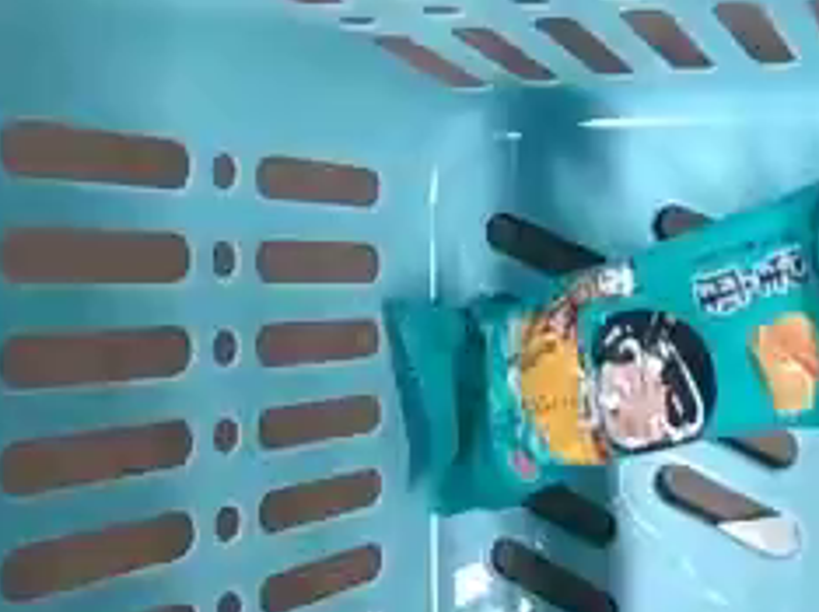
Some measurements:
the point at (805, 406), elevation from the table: 0.038 m
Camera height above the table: 0.339 m
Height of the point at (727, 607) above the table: 0.000 m
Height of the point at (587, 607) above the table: 0.000 m
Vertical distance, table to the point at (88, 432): 0.128 m
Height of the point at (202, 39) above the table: 0.114 m
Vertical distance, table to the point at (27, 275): 0.144 m
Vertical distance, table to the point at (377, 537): 0.028 m
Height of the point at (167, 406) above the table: 0.107 m
